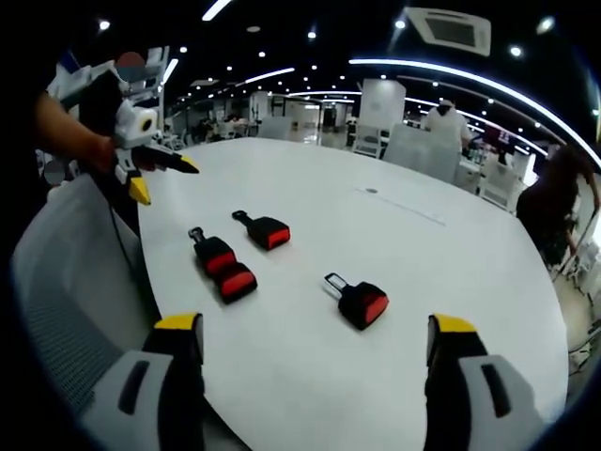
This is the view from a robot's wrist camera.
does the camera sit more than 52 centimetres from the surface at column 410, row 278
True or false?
false
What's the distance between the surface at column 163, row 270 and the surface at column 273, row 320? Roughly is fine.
20 centimetres
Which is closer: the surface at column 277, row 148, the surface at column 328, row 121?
the surface at column 277, row 148
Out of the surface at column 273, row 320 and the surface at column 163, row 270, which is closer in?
the surface at column 273, row 320
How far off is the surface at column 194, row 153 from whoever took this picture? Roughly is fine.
111 centimetres
